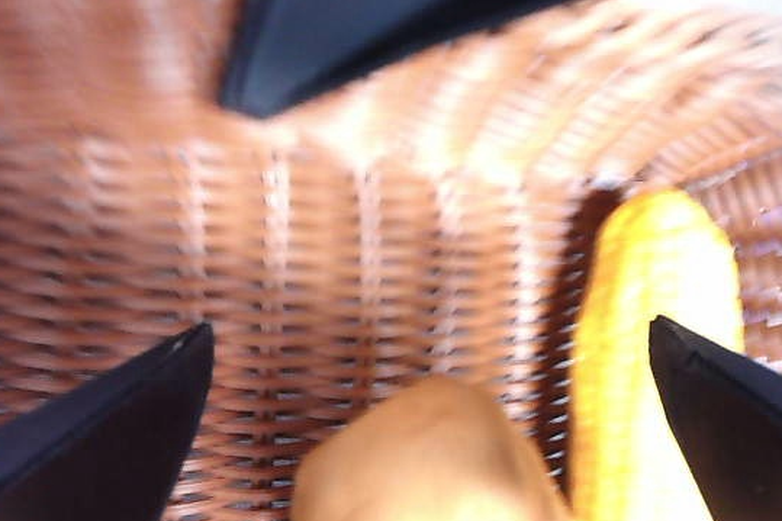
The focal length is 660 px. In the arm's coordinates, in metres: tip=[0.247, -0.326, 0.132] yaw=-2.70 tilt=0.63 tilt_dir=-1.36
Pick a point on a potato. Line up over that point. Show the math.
Potato: pixel (424, 475)
Spot straight below the gripper: (398, 352)
Gap right in the image ≈ -0.003 m
Gap up in the image ≈ -0.024 m
Image right, in the arm's axes = (cos(yaw), sin(yaw)) = (cos(-2.70), sin(-2.70)) = (-0.904, -0.427)
Image up, in the arm's axes = (-sin(yaw), cos(yaw)) = (0.427, -0.904)
Move = gap right * image right + gap up * image up = -0.003 * (-0.904, -0.427) + (-0.024) * (0.427, -0.904) = (-0.008, 0.023) m
New position = tip + move = (0.247, -0.326) + (-0.008, 0.023) = (0.239, -0.303) m
Distance to move = sqrt((-0.008)^2 + 0.023^2) = 0.024 m
Lined up before moving (within 0.02 m)? 0.024 >= 0.02, so no
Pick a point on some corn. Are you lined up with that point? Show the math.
Corn: pixel (656, 263)
Spot straight below the gripper: (398, 352)
Gap right in the image ≈ 0.078 m
Gap up in the image ≈ 0.026 m
Image right, in the arm's axes = (cos(yaw), sin(yaw)) = (cos(-2.70), sin(-2.70)) = (-0.904, -0.427)
Image up, in the arm's axes = (-sin(yaw), cos(yaw)) = (0.427, -0.904)
Move = gap right * image right + gap up * image up = 0.078 * (-0.904, -0.427) + 0.026 * (0.427, -0.904) = (-0.059, -0.057) m
New position = tip + move = (0.247, -0.326) + (-0.059, -0.057) = (0.188, -0.383) m
Distance to move = sqrt((-0.059)^2 + (-0.057)^2) = 0.082 m
Lined up (within 0.02 m)? 0.082 >= 0.02, so no
